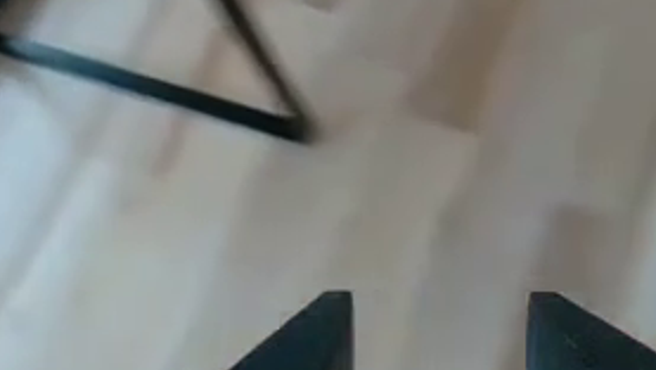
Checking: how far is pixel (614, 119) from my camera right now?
345 mm
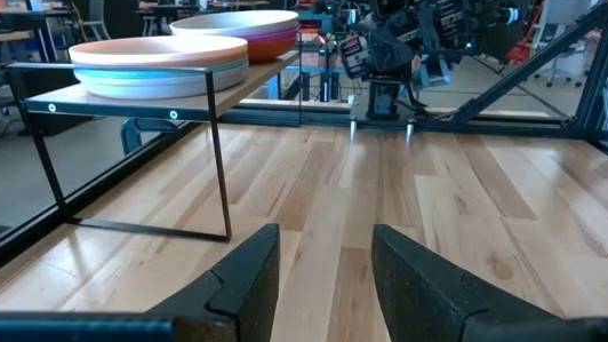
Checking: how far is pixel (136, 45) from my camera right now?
444 mm
